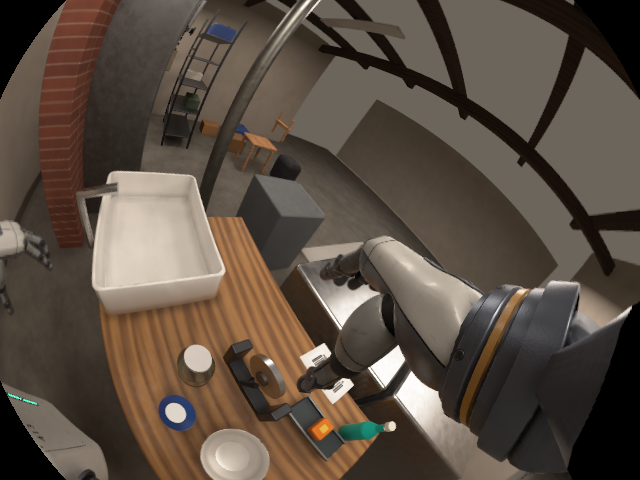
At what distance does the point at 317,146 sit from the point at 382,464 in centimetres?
892.8

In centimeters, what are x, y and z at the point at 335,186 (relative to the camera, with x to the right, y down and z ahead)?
(39.1, -135.0, 519.1)

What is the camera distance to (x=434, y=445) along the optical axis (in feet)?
1.598

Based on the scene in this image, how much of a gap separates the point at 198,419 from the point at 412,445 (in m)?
0.869

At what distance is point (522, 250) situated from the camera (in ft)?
13.957

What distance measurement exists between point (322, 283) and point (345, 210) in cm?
354.0

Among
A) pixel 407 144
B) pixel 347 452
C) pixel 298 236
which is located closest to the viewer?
pixel 347 452

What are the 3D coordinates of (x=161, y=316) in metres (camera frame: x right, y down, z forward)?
(-0.493, 0.238, 0.495)

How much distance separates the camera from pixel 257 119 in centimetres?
455.2

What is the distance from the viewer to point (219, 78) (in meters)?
3.176

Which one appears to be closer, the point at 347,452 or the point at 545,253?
the point at 347,452

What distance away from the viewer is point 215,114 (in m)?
3.805

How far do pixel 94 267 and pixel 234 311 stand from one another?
0.492 m

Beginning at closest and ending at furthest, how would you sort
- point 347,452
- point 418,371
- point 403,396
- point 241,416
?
1. point 418,371
2. point 241,416
3. point 347,452
4. point 403,396

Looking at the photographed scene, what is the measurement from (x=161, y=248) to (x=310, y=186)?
12.438 feet

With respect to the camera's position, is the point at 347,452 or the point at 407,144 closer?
the point at 347,452

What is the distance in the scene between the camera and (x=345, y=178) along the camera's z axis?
643.9cm

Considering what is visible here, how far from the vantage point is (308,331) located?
2.989 ft

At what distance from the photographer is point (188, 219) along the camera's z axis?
2.643 ft

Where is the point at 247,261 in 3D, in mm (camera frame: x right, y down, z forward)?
(-316, 94, 878)

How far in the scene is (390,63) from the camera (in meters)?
2.659

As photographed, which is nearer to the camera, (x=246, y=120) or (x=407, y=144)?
(x=246, y=120)

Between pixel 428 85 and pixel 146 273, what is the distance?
150.49 inches
